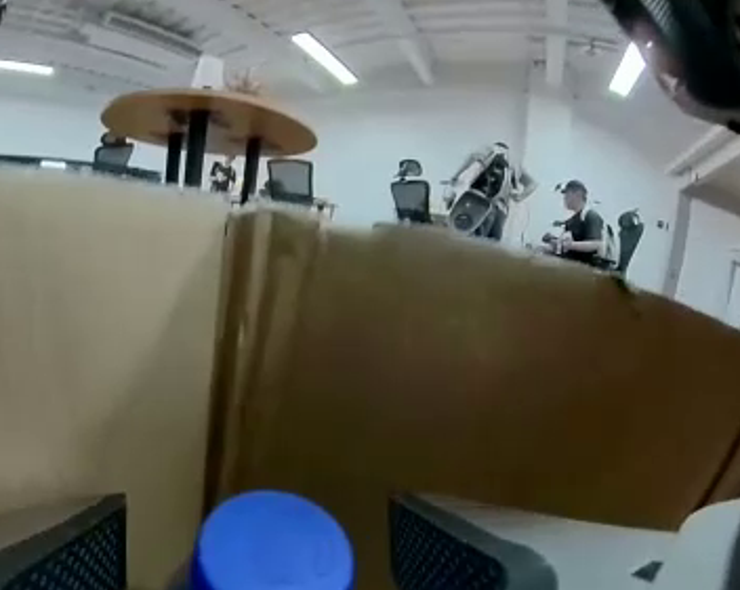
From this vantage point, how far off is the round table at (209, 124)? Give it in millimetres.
Maybe 1125 millimetres.

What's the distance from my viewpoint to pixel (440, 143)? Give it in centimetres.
420.7 centimetres.

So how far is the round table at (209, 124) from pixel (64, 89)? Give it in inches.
About 194.9 inches apart.

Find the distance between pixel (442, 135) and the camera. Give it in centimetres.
Its depth is about 419.2 centimetres.

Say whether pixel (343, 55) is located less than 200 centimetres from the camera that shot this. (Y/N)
N.

